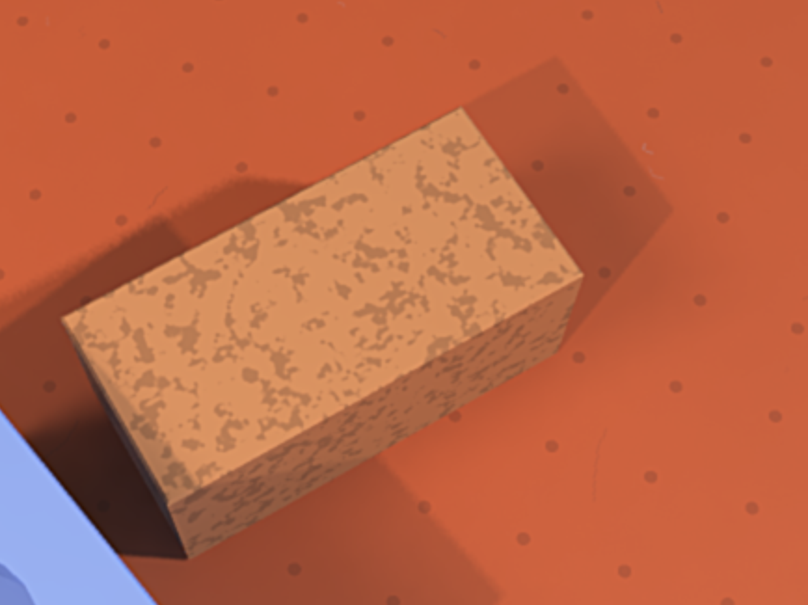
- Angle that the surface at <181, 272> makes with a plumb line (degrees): 90
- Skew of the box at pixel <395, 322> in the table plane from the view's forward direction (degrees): 54
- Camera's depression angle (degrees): 65
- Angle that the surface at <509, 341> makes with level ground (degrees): 90
